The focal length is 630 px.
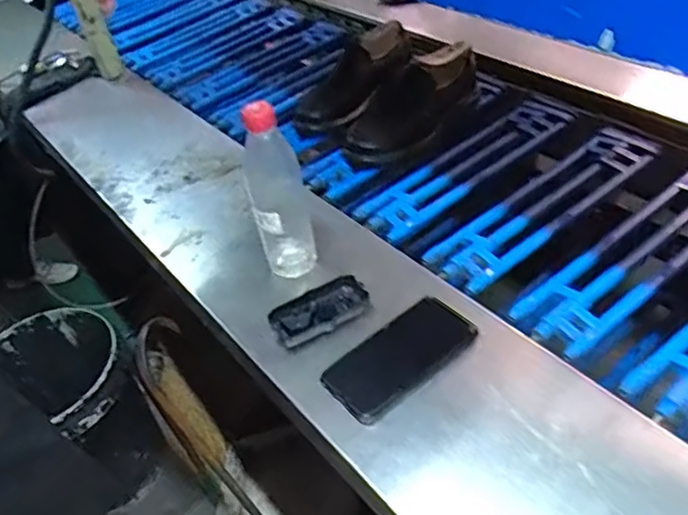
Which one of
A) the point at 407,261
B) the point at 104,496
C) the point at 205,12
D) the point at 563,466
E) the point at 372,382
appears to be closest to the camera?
the point at 563,466

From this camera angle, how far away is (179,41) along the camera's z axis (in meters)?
1.48

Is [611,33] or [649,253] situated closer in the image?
[611,33]

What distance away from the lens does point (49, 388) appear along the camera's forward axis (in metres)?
1.35

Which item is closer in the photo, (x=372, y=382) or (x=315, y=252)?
(x=372, y=382)

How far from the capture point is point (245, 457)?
1.38 metres

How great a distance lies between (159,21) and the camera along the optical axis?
61.77 inches

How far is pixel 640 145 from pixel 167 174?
0.72 m

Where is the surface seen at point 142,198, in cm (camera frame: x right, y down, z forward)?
(-31.1, -9.1, 96.3)

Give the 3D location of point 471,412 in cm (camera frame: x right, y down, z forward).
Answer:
(12.2, 14.9, 61.7)

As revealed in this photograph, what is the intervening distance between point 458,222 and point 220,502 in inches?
32.38

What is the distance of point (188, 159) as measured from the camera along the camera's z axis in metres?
1.04

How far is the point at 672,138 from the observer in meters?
0.96

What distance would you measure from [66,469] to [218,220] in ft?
1.38

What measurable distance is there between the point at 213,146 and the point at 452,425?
722 mm

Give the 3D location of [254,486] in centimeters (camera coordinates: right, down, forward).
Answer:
(-19.2, 49.2, 135.2)

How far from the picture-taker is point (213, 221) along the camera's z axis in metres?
0.90

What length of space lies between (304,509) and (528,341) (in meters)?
0.76

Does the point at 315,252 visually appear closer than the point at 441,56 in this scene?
Yes

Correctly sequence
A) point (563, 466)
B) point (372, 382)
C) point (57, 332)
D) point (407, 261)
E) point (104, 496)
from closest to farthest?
point (563, 466)
point (372, 382)
point (407, 261)
point (104, 496)
point (57, 332)

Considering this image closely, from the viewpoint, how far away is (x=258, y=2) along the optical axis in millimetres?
1633

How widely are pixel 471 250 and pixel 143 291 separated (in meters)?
0.93

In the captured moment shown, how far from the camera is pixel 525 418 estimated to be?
606 mm
